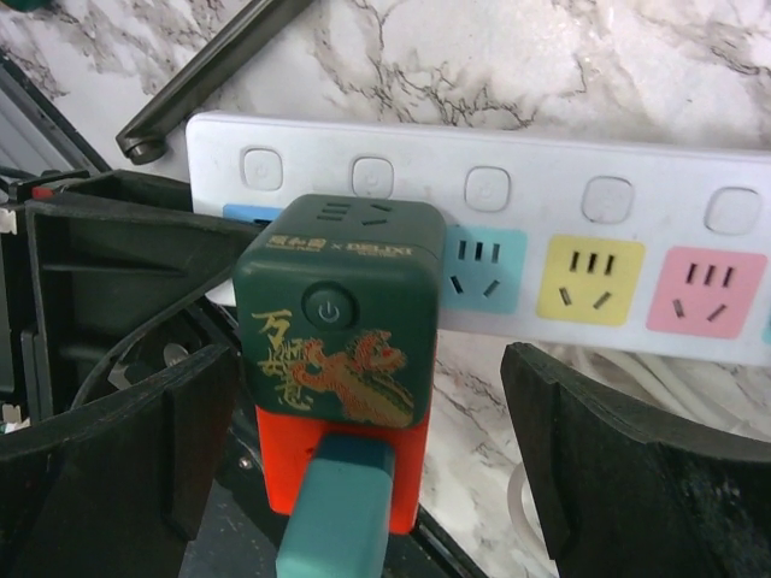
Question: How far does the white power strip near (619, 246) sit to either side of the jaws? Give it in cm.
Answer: right 8.6

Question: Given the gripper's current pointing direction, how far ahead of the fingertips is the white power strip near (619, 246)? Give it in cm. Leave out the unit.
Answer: 3.5

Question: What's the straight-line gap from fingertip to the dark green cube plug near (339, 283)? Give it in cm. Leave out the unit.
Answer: 3.6

